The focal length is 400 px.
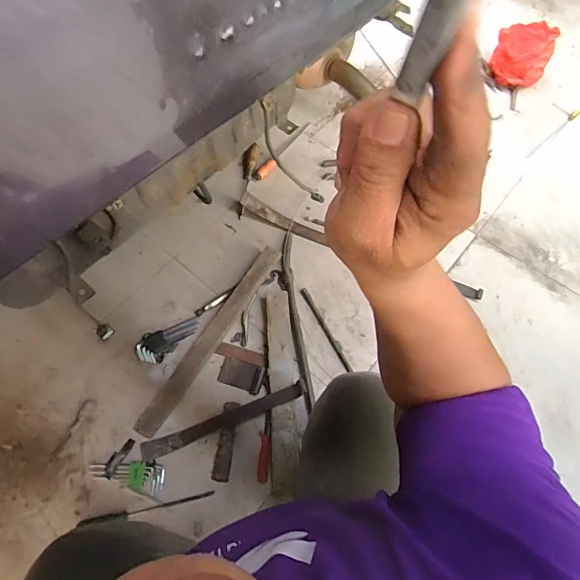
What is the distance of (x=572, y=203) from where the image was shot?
1.122m

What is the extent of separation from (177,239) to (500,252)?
883mm

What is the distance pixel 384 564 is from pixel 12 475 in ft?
3.056

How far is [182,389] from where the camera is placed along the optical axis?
3.063 feet

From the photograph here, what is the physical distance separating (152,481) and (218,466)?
138mm

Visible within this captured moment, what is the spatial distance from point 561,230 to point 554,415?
1.616ft

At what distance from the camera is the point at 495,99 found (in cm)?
131.3

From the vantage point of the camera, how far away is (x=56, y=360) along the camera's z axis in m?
0.989

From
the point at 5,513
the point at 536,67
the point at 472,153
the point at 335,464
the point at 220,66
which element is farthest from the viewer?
the point at 536,67

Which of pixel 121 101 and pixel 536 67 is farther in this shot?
pixel 536 67

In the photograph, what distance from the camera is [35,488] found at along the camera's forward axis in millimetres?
848

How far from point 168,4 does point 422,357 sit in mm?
266

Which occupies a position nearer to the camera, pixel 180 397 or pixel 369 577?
pixel 369 577

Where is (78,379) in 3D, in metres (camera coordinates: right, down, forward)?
(-0.502, 0.213, 0.956)

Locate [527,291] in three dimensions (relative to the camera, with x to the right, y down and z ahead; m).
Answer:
(0.604, 0.004, 1.028)

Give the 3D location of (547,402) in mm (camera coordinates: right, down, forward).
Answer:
(610, 266, 957)

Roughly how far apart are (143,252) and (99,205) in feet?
3.212

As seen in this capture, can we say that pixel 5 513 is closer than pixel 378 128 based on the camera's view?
No

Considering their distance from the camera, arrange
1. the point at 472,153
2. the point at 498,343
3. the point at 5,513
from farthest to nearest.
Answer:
the point at 498,343, the point at 5,513, the point at 472,153

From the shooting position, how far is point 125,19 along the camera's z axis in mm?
154

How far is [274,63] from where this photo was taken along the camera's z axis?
20.9 centimetres

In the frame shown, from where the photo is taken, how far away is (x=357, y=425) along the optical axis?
497 millimetres

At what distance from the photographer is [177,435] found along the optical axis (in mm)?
895
